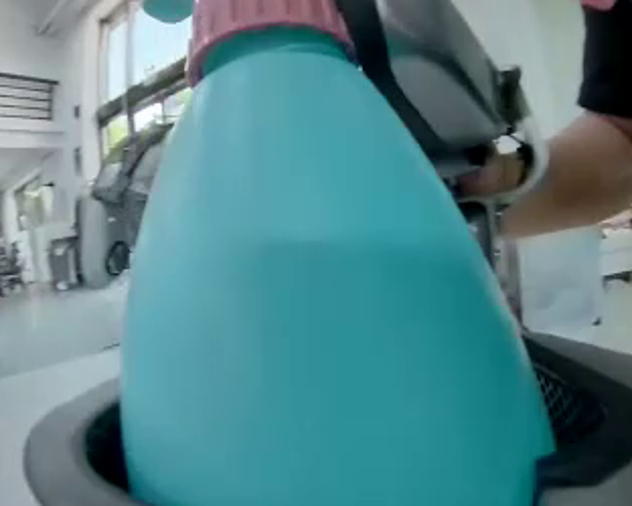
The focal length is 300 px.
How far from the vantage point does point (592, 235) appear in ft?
4.404

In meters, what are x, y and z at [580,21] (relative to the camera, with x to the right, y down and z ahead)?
(2.002, -1.691, 1.369)

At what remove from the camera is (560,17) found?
142.6cm

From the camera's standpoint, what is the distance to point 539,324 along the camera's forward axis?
1.610 m

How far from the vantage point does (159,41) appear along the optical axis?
11.263ft

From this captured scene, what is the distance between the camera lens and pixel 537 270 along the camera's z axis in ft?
5.044

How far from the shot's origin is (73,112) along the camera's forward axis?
13.158 ft

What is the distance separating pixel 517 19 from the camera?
1.534m

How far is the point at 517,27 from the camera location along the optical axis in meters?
1.558

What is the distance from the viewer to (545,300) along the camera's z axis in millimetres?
1559
